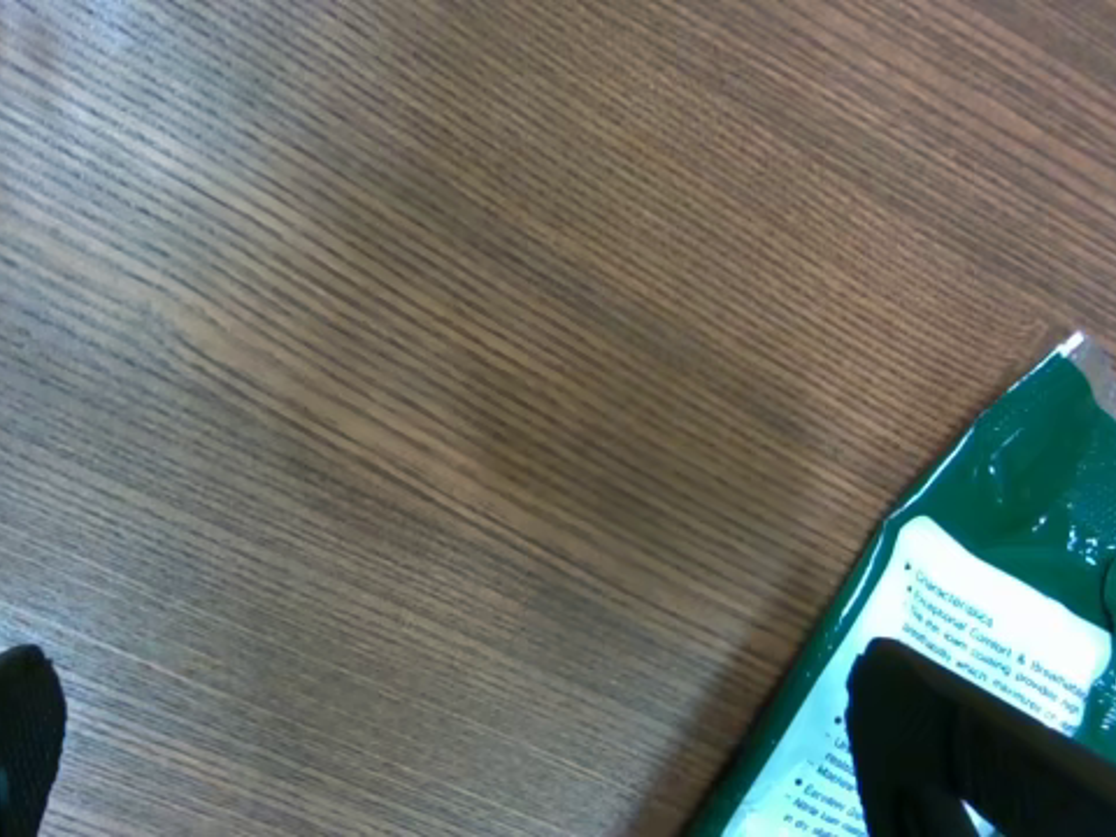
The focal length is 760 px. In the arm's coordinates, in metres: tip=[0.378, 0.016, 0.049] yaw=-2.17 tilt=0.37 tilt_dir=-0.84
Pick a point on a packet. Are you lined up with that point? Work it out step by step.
Packet: pixel (1024, 573)
Where the gripper would land: (424, 556)
Offset right in the picture ~ 0.135 m
Offset up in the picture ~ -0.007 m
Picture right, in the arm's axes = (cos(yaw), sin(yaw)) = (cos(-2.17), sin(-2.17)) = (-0.564, -0.826)
Picture up, in the arm's axes = (-sin(yaw), cos(yaw)) = (0.826, -0.564)
Move = offset right * picture right + offset up * picture up = 0.135 * (-0.564, -0.826) + (-0.007) * (0.826, -0.564) = (-0.082, -0.108) m
Goal = tip + move = (0.378, 0.016) + (-0.082, -0.108) = (0.296, -0.092) m
Length of the move = sqrt((-0.082)**2 + (-0.108)**2) = 0.136 m
Lined up (within 0.02 m)? 0.136 >= 0.02, so no
